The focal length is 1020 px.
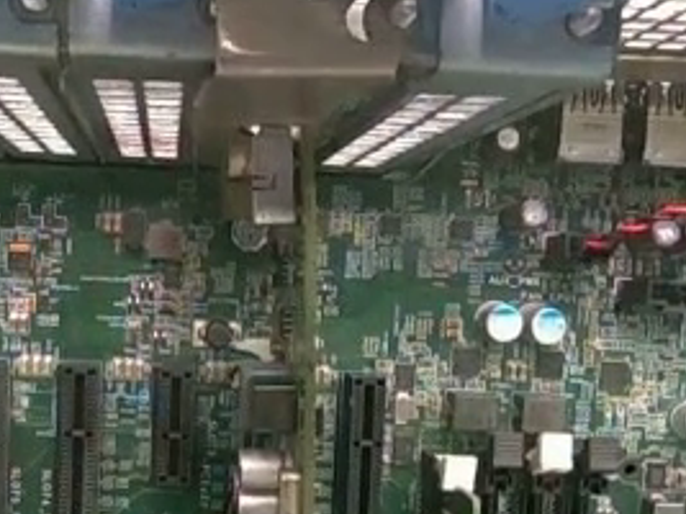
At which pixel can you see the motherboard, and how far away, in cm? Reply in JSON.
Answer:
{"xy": [83, 235], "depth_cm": 21.8}

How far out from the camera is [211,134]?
0.572ft

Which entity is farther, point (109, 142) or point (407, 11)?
point (109, 142)

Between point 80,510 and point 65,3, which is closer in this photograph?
point 65,3

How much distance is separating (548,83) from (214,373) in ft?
0.39

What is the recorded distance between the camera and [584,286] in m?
0.24

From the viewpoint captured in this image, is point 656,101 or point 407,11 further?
point 656,101

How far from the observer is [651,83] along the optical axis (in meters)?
0.22

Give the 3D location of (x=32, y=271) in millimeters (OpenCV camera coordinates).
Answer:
(-68, 3, 216)

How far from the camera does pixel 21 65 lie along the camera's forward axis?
0.383 ft

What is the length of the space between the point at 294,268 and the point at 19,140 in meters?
0.07

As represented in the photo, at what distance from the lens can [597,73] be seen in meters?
0.12

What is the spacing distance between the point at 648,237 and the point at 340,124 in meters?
0.09

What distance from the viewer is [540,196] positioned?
23.4 cm

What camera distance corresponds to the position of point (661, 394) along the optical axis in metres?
0.24

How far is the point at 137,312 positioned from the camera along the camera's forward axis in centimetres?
21.9

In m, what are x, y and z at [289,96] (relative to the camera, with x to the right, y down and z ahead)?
(-0.007, -0.021, 0.134)

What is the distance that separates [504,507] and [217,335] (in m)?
0.07
